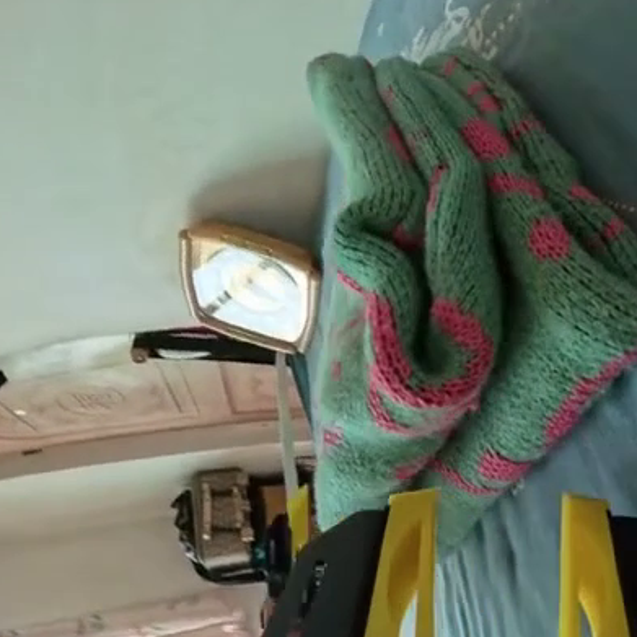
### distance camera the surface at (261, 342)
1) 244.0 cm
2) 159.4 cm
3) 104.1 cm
2)

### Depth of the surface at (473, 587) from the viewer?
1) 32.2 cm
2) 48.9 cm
1)

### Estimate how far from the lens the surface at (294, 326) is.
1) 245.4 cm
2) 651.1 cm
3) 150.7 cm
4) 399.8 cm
3)

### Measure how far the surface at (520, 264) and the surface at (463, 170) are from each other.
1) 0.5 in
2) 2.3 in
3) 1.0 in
2)

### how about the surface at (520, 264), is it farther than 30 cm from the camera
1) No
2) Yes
1)

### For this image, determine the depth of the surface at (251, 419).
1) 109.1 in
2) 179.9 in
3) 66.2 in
1)

